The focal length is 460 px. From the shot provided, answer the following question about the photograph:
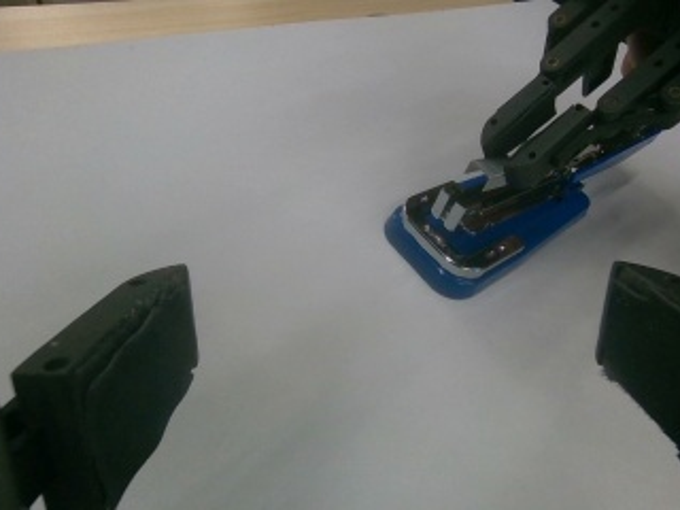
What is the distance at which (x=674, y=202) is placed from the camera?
1.032 ft

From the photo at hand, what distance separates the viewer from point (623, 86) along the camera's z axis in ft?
0.618

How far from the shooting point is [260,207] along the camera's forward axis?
22.5 cm

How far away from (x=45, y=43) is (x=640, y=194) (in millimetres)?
414

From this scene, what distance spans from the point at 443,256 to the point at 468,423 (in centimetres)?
7.3

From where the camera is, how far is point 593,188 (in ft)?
0.993

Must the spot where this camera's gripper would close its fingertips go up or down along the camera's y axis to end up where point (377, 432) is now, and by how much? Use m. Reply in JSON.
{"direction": "down", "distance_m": 0.057}

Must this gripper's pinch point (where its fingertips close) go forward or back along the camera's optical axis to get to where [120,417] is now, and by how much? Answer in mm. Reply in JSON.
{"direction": "back", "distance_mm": 46}

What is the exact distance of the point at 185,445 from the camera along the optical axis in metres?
0.148

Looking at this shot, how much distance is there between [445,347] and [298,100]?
0.603 feet

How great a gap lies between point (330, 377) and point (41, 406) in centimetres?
12.4

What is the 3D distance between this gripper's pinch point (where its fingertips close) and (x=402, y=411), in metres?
0.080

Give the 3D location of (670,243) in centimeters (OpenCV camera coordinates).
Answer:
(20.7, -0.7, 28.1)

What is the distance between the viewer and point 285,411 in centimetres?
16.2

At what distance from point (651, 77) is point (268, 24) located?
0.315 metres

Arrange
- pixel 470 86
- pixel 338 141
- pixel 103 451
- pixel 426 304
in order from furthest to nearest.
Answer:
pixel 470 86 > pixel 338 141 > pixel 426 304 > pixel 103 451

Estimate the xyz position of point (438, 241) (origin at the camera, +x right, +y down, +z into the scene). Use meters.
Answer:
(0.046, -0.006, 0.213)

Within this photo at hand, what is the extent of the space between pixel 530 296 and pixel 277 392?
134mm

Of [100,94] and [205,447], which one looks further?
[100,94]

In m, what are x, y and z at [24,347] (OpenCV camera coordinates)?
(-0.107, 0.031, 0.157)

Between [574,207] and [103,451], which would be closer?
[103,451]

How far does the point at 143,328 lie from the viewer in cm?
7.2

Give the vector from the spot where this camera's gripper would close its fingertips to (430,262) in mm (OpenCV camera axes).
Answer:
(29, -3, 101)

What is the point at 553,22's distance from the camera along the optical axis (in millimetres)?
214

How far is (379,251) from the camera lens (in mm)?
223

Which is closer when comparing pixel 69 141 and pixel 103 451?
pixel 103 451

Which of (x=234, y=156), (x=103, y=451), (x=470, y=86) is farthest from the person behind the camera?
(x=470, y=86)
